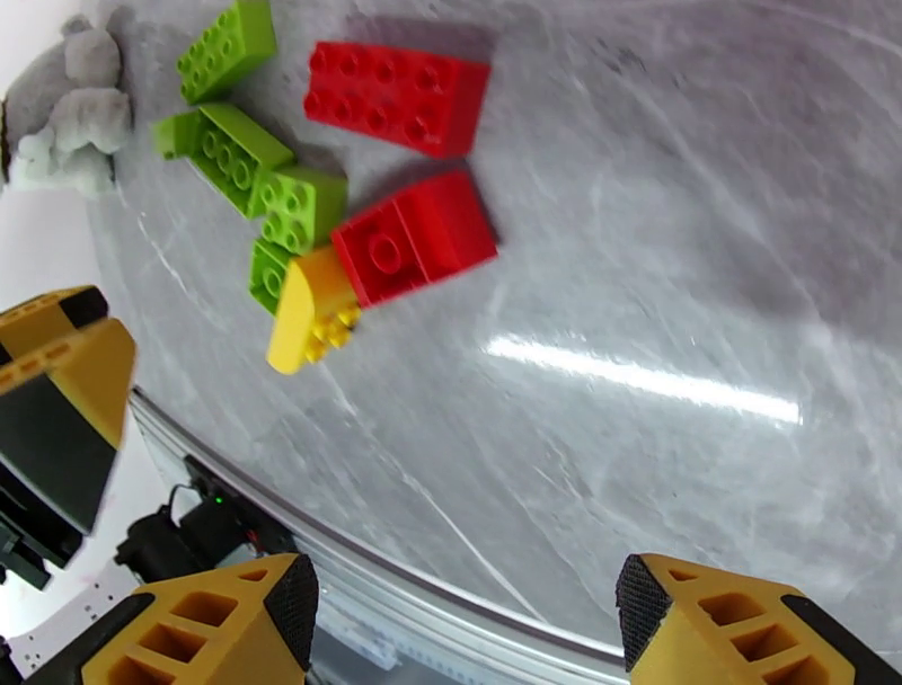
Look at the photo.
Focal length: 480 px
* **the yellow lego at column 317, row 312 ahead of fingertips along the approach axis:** 0.108 m
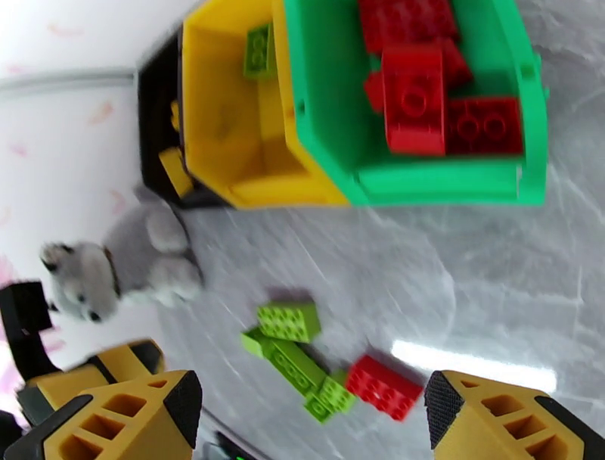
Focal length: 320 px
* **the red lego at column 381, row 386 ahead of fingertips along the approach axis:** 0.092 m
